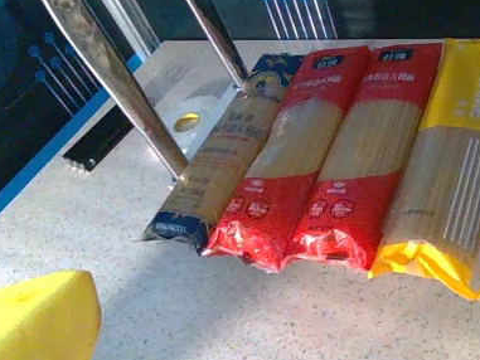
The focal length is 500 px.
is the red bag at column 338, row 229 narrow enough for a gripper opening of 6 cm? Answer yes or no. no
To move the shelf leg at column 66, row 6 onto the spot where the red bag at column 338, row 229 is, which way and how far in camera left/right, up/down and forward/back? right: 22.9 cm, then down: 18.3 cm, then back: 2.3 cm
